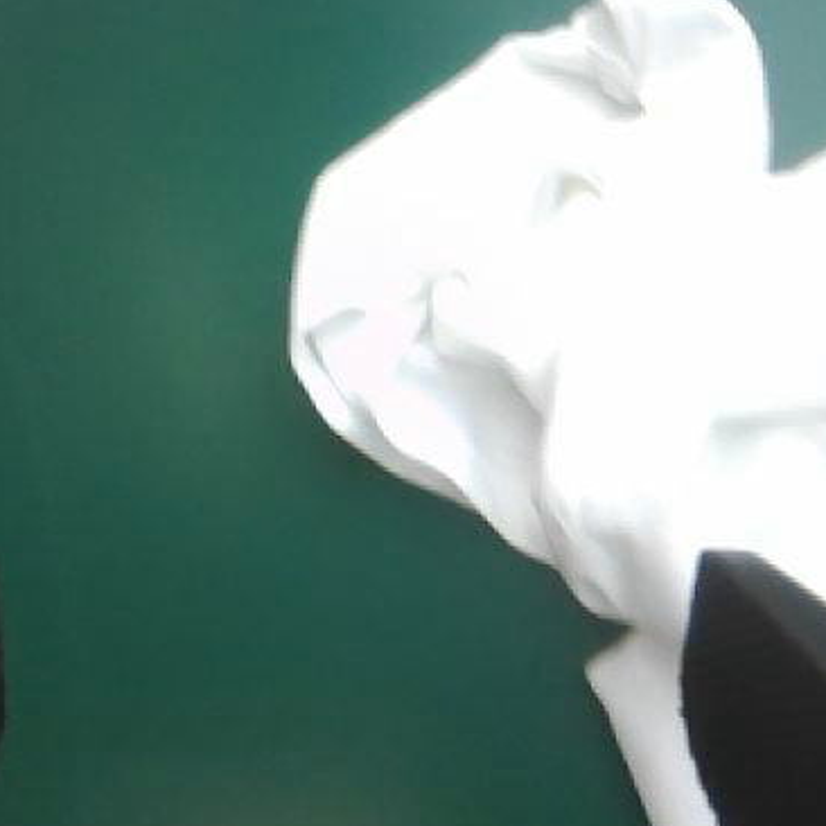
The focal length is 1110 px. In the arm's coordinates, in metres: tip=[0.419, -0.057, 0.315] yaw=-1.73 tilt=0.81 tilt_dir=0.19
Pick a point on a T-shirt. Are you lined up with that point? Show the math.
T-shirt: pixel (617, 301)
Where the gripper would land if lowered straight down: (623, 723)
Gap right in the image ≈ 0.015 m
Gap up in the image ≈ 0.130 m
Image right, in the arm's axes = (cos(yaw), sin(yaw)) = (cos(-1.73), sin(-1.73)) = (-0.159, -0.987)
Image up, in the arm's axes = (-sin(yaw), cos(yaw)) = (0.987, -0.159)
Move = gap right × image right + gap up × image up = 0.015 × (-0.159, -0.987) + 0.130 × (0.987, -0.159) = (0.126, -0.035) m
New position = tip + move = (0.419, -0.057) + (0.126, -0.035) = (0.545, -0.092) m
Length of the move = √(0.126² + (-0.035)²) = 0.131 m
Lined up (within 0.02 m)? 0.131 ≥ 0.02, so no
